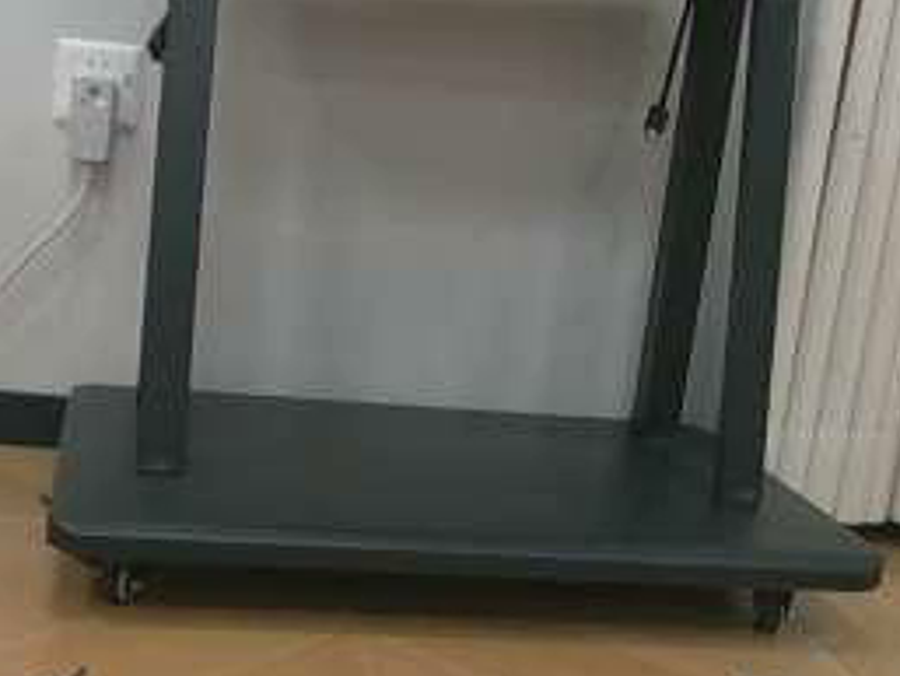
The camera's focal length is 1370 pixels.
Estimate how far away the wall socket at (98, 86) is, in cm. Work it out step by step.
Real size ≈ 12.4 cm
Endpoints: (98, 43), (98, 162)
Size in the image = 162 − 43 = 119 px
Depth = focal length × real size ÷ size in the image = 1370 × 12.4 ÷ 119 = 142.8 cm
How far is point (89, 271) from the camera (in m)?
1.45
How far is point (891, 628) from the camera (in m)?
1.23
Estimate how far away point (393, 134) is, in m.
1.44
